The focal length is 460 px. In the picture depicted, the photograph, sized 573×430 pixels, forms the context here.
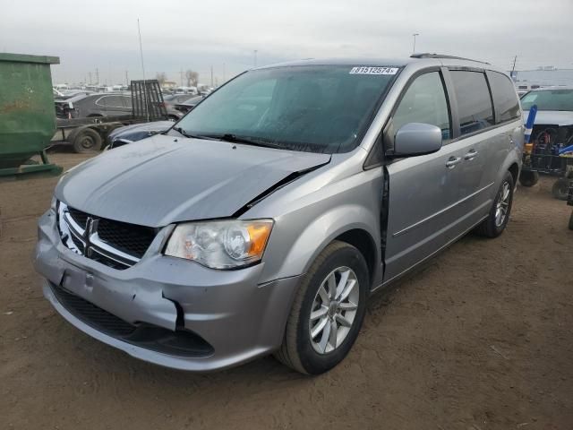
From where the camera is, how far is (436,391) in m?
2.57

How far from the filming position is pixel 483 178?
4.22 metres

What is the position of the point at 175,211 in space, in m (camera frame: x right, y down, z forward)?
(-0.53, -0.01, 2.17)

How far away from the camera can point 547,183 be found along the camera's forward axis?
29.6 feet

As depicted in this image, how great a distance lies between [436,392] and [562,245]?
345cm

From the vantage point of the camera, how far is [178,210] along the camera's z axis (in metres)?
2.17

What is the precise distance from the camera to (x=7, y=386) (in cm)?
251

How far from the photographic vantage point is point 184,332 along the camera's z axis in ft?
7.07

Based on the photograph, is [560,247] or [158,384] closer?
[158,384]

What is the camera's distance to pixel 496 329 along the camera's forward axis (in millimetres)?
3244

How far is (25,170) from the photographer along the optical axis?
7.88 meters

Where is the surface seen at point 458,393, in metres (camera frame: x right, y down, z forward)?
(0.96, 0.99, 2.55)

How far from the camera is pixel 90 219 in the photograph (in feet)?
7.72

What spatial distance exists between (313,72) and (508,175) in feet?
9.18

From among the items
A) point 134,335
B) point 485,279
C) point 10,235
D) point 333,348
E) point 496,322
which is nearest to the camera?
point 134,335

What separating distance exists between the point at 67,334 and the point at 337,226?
193cm

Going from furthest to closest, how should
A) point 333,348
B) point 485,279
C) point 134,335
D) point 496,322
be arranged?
point 485,279
point 496,322
point 333,348
point 134,335

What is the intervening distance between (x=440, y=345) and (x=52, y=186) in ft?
21.7

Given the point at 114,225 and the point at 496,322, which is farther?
the point at 496,322

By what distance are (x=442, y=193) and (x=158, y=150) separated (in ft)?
6.85

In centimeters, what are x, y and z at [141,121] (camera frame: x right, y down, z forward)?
(-427, -274, 1343)

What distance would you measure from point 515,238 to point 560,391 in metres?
2.95
